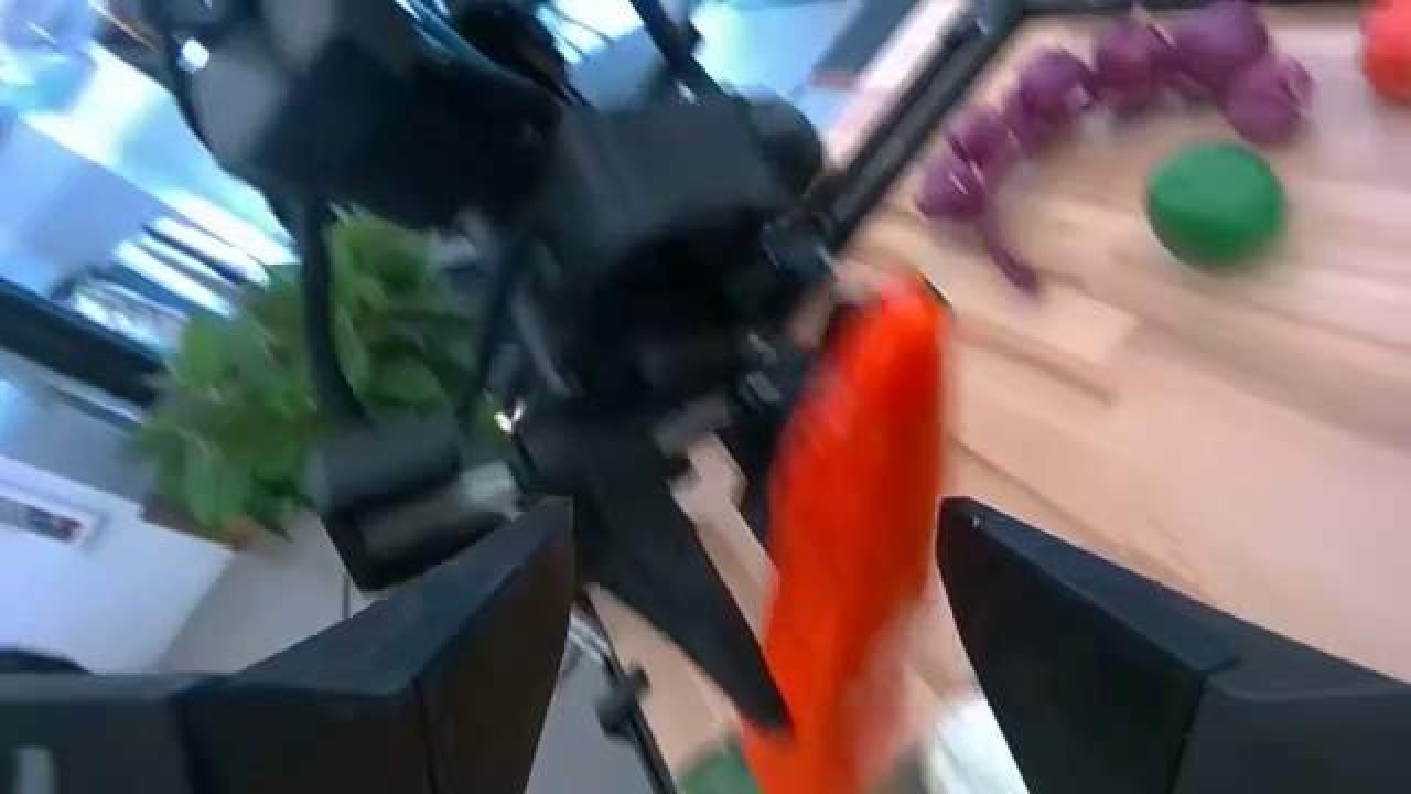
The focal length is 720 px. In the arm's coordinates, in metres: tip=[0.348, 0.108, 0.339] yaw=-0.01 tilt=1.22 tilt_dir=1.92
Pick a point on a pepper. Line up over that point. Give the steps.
Pepper: pixel (858, 530)
Spot straight below the gripper: below the picture
Offset right in the picture ≈ -0.003 m
Offset up in the picture ≈ 0.014 m
Picture right, in the arm's axes = (cos(yaw), sin(yaw)) = (cos(-0.01), sin(-0.01)) = (1.000, -0.010)
Picture up, in the arm's axes = (-sin(yaw), cos(yaw)) = (0.010, 1.000)
Move = offset right * picture right + offset up * picture up = -0.003 * (1.000, -0.010) + 0.014 * (0.010, 1.000) = (-0.003, 0.014) m
Goal = tip + move = (0.348, 0.108) + (-0.003, 0.014) = (0.345, 0.122) m
Distance to move = sqrt((-0.003)^2 + 0.014^2) = 0.014 m
Lined up to begin with (within 0.02 m)? 0.014 < 0.02, so yes
